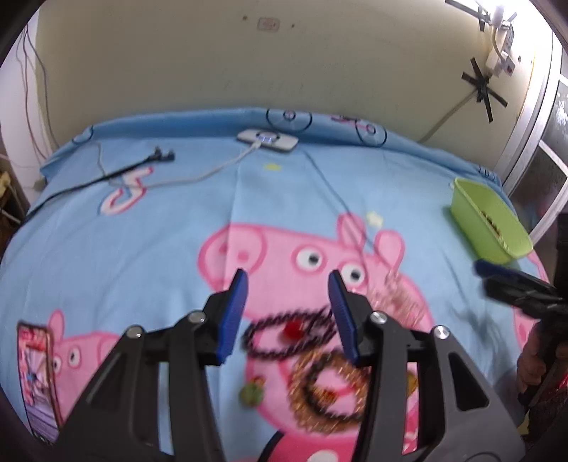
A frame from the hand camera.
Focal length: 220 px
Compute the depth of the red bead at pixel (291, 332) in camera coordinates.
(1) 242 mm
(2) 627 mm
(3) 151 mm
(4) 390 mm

(3) 151 mm

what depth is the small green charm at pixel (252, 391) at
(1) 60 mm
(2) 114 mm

(2) 114 mm

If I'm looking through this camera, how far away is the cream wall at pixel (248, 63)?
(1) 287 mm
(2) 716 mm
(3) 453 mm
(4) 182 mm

(1) 287 mm

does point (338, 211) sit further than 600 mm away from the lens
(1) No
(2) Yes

(1) No

